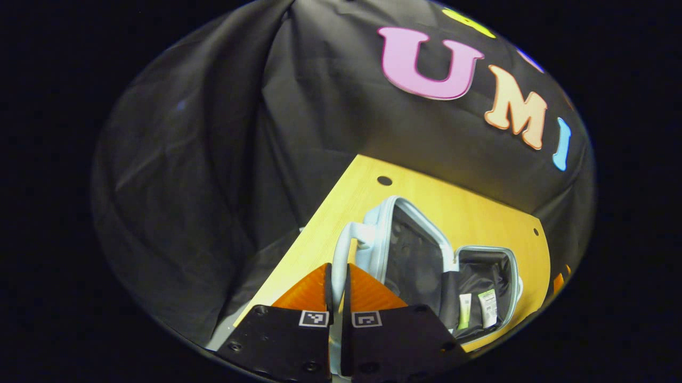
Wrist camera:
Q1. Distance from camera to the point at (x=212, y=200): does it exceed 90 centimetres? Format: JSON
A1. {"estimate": false}

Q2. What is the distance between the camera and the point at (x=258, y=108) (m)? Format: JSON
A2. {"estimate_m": 0.509}

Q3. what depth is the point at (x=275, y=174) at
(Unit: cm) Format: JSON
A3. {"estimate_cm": 72.0}

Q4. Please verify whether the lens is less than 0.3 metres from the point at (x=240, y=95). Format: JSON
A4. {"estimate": false}

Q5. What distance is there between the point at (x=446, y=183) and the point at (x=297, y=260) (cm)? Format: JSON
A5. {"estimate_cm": 63.2}

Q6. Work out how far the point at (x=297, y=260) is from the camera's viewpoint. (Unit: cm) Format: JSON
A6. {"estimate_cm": 32.2}

